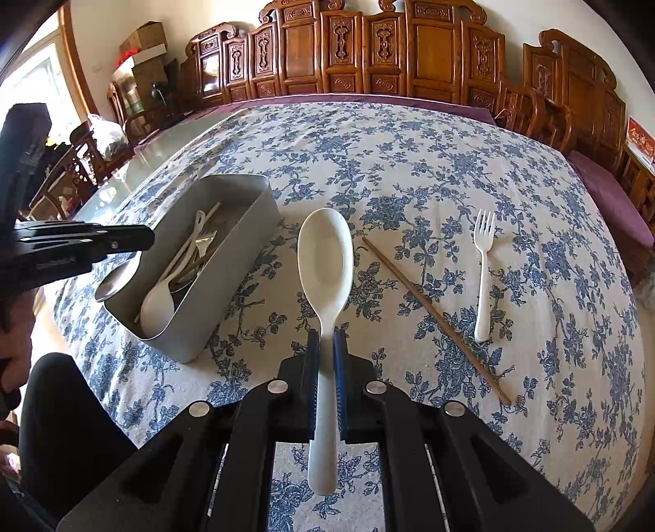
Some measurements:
Measure the spot at pixel 315,193 to the spot at pixel 185,206, straight line. Measure in inches. Answer: 6.7
Which is nearer in depth, the spot at pixel 185,206 or the spot at pixel 137,197? Answer: spot at pixel 185,206
Distance of the spot at pixel 440,434 relative to the spot at pixel 233,390? Measure in inches. Answer: 6.5
what's the real distance the spot at pixel 539,264 to the spot at pixel 245,366
Measure in inches. Answer: 12.5
Give the range difference of the spot at pixel 315,193 relative to the spot at pixel 440,434. Measure in inches. Answer: 10.0
Distance from camera to the spot at pixel 233,390: does it exceed 4.3 in? Reply YES or NO. Answer: YES
What's the distance from my viewpoint to the spot at pixel 539,264? Measure in inches. Answer: 8.2
What is the depth value of the spot at pixel 245,366? Measure in inches. Answer: 7.4
